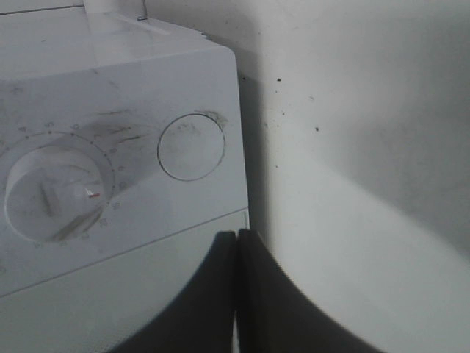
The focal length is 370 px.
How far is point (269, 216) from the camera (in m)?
0.228
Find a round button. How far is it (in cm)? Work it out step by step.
Position in the image: (192, 145)
Opposite edges: (160, 163), (221, 132)
Size in pixels = sqrt((221 - 160)^2 + (163 - 132)^2) = 68 px
True size: about 3.5 cm
Depth = focal length * true size / size in pixels = 370 * 3.5 / 68 = 19.0 cm
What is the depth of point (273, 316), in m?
0.070
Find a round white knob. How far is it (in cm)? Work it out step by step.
Position in the image: (56, 198)
Opposite edges: (55, 146), (55, 240)
Size in pixels = 240 - 146 = 94 px
True size: about 3.9 cm
Depth = focal length * true size / size in pixels = 370 * 3.9 / 94 = 15.4 cm
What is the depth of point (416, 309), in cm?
13.1
